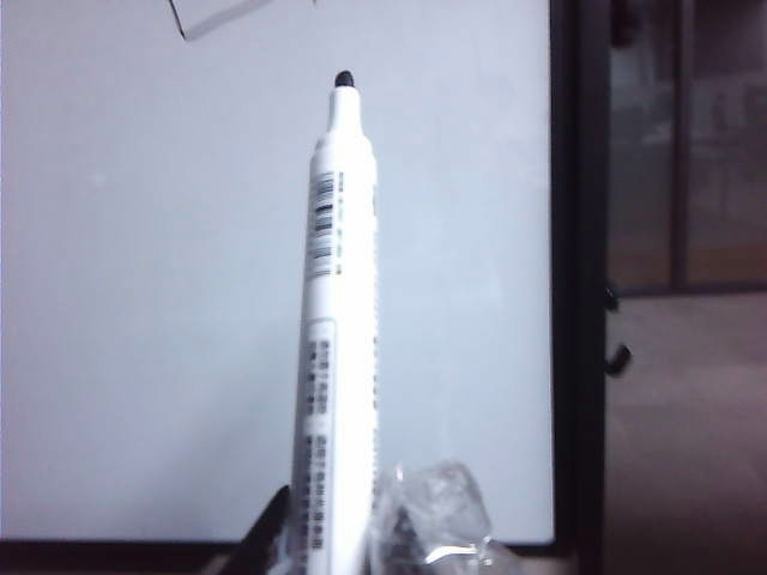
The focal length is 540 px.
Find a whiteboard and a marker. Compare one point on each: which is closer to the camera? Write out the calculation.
Whiteboard: pixel (158, 149), depth ≈ 41.6 cm
Marker: pixel (337, 419), depth ≈ 9.3 cm
Comparison: 9.3 < 41.6
Closer to the camera: marker
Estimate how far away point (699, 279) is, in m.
2.964
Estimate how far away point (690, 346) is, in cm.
239.6
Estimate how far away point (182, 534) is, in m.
0.512
